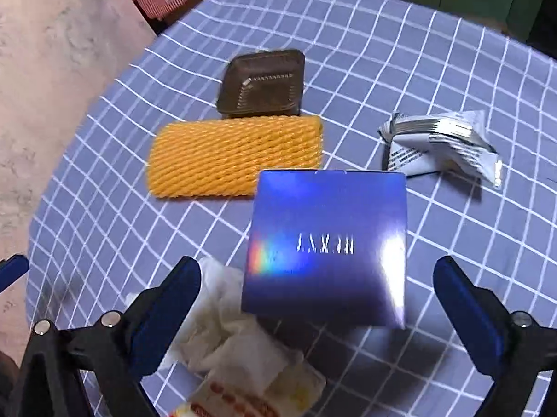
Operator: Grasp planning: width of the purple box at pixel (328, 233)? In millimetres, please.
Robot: I'd put it at 75 millimetres.
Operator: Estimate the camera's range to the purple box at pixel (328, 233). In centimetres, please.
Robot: I'd say 13.1 centimetres.
